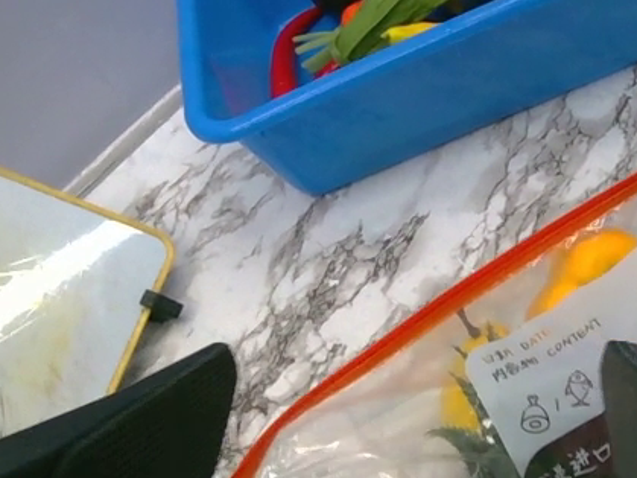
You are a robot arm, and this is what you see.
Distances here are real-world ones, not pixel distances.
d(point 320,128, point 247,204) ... 14.0 cm.
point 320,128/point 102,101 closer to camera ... Point 320,128.
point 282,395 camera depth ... 48.8 cm.
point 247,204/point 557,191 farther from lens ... Point 247,204.
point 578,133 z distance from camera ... 49.4 cm.
